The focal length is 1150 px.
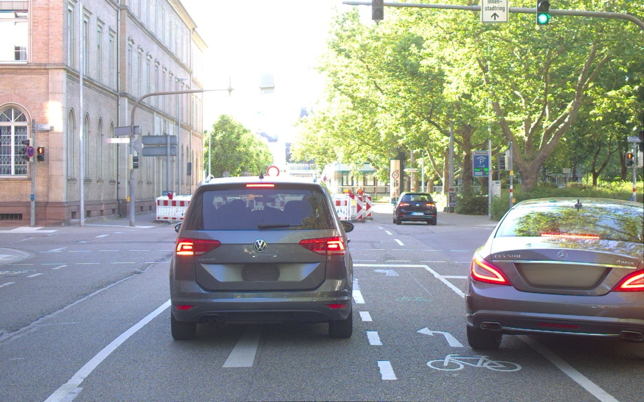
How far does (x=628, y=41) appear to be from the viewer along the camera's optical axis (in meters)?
43.9

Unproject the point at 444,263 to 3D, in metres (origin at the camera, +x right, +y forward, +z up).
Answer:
(2.48, 22.88, -1.32)

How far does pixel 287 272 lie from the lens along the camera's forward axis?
10558 mm

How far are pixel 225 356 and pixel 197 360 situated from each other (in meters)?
0.27

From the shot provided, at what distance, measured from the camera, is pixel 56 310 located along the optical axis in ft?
47.7

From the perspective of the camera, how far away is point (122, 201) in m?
53.3

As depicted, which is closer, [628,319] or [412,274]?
[628,319]

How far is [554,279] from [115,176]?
43.8m

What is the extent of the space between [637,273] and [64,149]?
35.9 m

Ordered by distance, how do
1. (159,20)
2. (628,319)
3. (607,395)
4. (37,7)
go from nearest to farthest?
1. (607,395)
2. (628,319)
3. (37,7)
4. (159,20)

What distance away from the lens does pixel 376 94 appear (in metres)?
72.0

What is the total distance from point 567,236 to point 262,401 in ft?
14.5

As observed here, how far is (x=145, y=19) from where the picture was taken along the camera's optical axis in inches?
2300

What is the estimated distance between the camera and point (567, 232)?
11407mm

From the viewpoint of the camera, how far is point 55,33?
43.0 metres

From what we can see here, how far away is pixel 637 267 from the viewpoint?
9.13 m

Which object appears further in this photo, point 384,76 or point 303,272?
point 384,76

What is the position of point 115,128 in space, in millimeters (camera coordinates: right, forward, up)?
(-9211, 51740, 3049)

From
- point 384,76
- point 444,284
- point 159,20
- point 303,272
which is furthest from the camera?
point 384,76

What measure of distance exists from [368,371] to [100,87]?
40.4 meters

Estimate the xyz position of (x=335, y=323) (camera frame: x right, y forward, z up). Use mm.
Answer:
(144, 10673, -1167)

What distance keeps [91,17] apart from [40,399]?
3636cm

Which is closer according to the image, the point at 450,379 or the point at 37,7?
the point at 450,379
